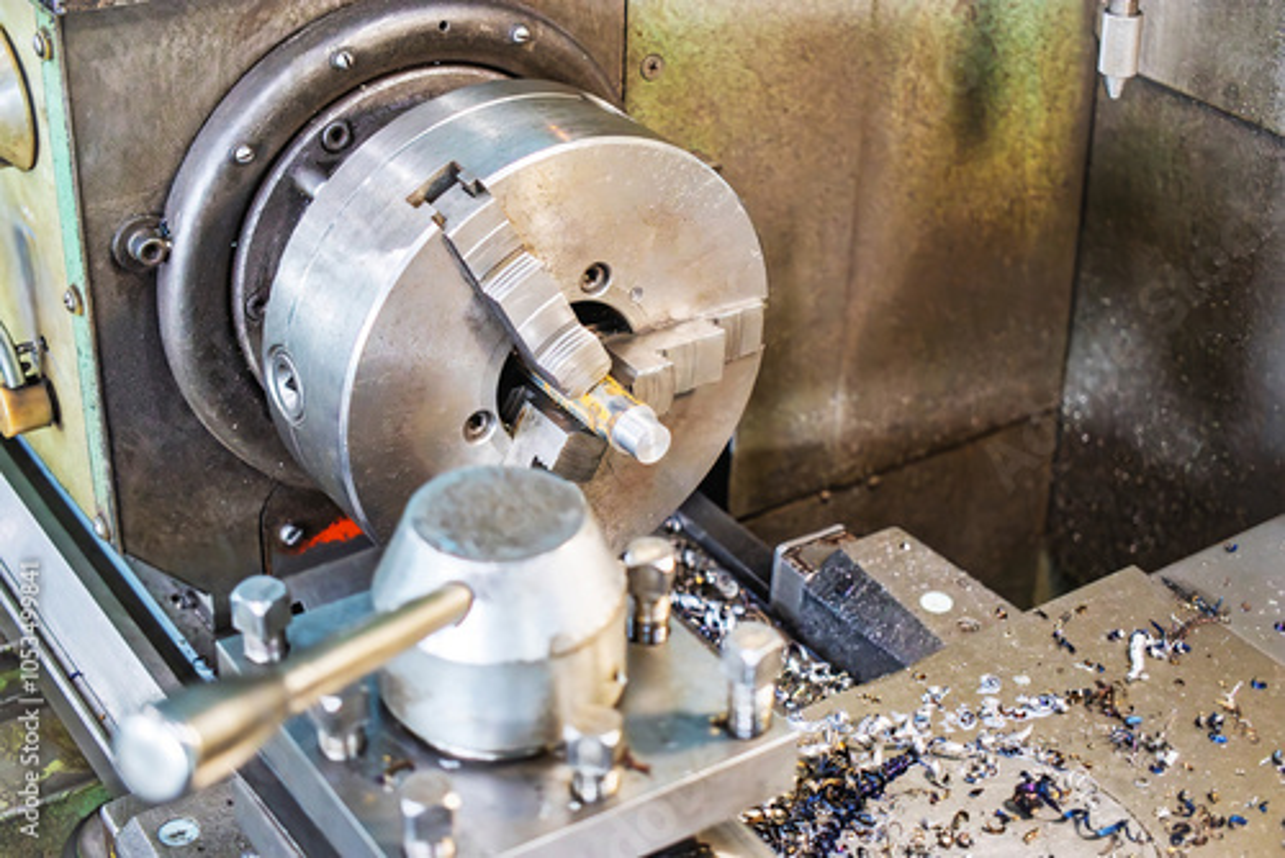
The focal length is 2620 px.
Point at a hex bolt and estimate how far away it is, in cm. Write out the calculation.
Pixel: (751, 676)
Edge pixels: (746, 738), (756, 622)
Apparent size = sqrt((756 - 746)^2 + (738 - 622)^2) = 116 px
Real size: about 4.1 cm
Distance = focal length * real size / apparent size = 2620 * 4.1 / 116 = 92.6 cm
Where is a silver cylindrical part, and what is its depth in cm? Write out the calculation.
Pixel: (510, 617)
Edge pixels: (499, 756), (507, 468)
Apparent size = sqrt((507 - 499)^2 + (756 - 468)^2) = 288 px
Real size: about 10.0 cm
Distance = focal length * real size / apparent size = 2620 * 10.0 / 288 = 91.0 cm
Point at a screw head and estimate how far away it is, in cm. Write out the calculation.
Pixel: (263, 617)
Edge pixels: (258, 576), (265, 661)
Apparent size = sqrt((265 - 258)^2 + (661 - 576)^2) = 85 px
Real size: about 3.1 cm
Distance = focal length * real size / apparent size = 2620 * 3.1 / 85 = 95.6 cm
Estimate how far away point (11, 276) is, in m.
1.271
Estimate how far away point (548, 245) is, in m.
1.098
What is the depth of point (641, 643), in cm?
97.8
